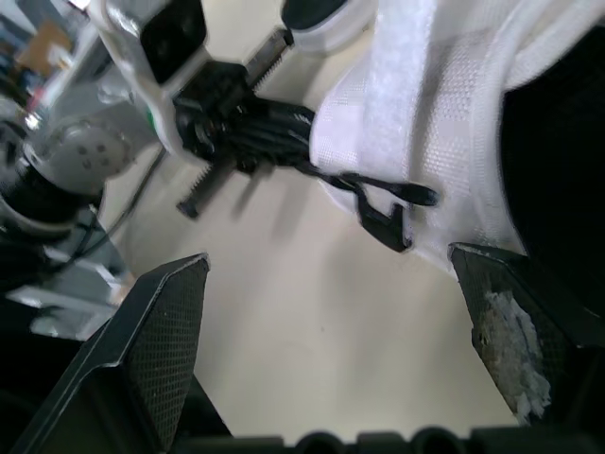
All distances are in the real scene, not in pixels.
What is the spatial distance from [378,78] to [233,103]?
11.8cm

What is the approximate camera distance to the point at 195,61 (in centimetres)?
19.5

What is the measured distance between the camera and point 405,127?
0.10 metres

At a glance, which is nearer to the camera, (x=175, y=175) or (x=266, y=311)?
(x=266, y=311)

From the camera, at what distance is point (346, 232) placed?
18.4cm

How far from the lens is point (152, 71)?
0.581 feet

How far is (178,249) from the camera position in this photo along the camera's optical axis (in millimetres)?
268

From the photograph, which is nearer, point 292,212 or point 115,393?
point 115,393

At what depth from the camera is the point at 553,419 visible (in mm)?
63

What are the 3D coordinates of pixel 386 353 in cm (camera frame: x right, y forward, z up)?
(3.2, 14.7, -4.9)

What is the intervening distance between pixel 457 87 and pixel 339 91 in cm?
6.3

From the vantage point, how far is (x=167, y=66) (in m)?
0.18

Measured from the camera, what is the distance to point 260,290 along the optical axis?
0.20m

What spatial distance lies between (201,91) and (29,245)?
0.20m

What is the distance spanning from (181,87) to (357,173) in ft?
0.41

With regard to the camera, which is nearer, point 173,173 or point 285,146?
point 285,146

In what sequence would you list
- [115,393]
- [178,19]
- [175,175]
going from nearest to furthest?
[115,393] < [178,19] < [175,175]

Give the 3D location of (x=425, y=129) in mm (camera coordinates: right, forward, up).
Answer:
(32, 97, 26)

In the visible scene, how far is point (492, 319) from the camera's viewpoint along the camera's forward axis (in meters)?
0.08

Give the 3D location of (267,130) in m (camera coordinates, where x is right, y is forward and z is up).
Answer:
(-0.020, 0.197, 0.052)

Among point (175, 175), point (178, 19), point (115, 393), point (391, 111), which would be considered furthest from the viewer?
point (175, 175)
